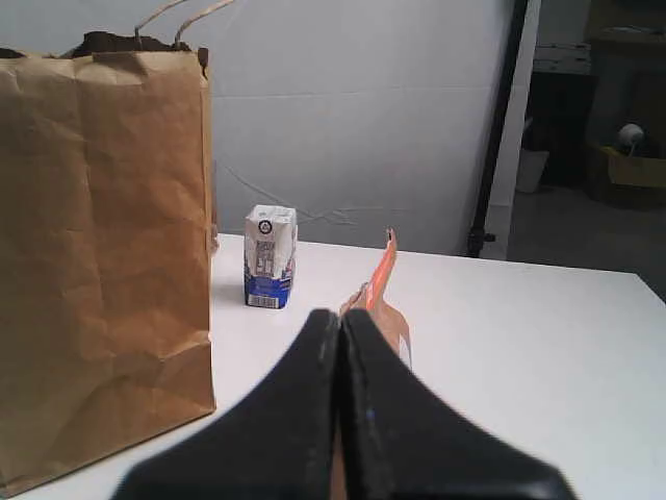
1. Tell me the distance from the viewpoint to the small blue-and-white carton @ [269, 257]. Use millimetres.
~509 mm
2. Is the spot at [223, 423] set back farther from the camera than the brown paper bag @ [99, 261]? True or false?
false
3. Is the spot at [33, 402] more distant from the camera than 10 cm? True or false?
true
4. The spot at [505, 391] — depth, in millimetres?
~441 mm
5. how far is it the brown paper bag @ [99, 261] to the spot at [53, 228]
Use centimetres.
~3.2 cm
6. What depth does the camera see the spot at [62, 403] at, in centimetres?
~31.9 cm
